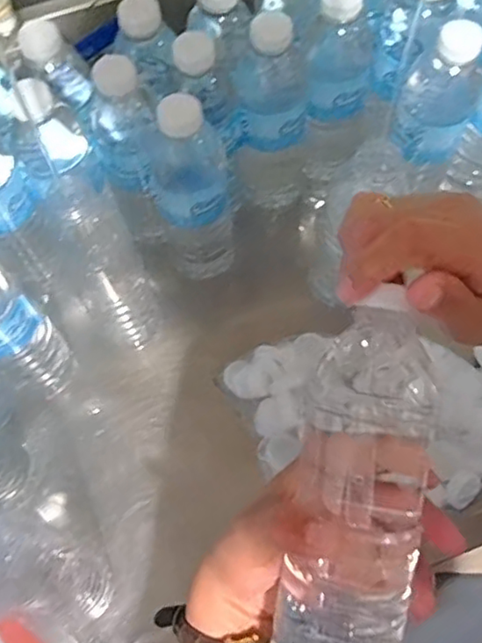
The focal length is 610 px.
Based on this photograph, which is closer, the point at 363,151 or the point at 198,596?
the point at 198,596

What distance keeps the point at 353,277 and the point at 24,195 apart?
0.342 m

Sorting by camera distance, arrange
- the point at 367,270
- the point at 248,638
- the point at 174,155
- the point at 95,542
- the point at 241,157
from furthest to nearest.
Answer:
the point at 241,157, the point at 95,542, the point at 174,155, the point at 248,638, the point at 367,270

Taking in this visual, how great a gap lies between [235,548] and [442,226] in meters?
0.176

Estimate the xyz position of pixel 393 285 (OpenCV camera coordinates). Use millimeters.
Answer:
(66, -15, 268)

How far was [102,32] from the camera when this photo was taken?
20.72 inches

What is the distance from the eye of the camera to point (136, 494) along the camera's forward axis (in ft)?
1.727

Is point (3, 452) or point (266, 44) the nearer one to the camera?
point (266, 44)

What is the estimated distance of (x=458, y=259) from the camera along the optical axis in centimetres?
26.5

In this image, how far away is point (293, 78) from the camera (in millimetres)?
521

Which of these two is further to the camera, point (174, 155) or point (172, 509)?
point (172, 509)

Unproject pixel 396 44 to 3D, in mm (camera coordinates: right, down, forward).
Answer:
(130, -232, 525)

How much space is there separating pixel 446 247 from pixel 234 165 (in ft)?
1.208

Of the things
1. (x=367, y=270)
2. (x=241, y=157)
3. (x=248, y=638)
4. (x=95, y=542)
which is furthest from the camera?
(x=241, y=157)

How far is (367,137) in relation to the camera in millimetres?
607

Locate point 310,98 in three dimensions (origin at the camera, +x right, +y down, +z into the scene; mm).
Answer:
(60, -191, 535)

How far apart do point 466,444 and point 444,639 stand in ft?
0.628

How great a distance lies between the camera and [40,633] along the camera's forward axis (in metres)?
0.484

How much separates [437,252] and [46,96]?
0.321 meters

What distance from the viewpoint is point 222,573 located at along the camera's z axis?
0.992 feet

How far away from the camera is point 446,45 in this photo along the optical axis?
1.469 ft

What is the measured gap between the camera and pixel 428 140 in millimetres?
504

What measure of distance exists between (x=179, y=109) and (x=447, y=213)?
23.2cm
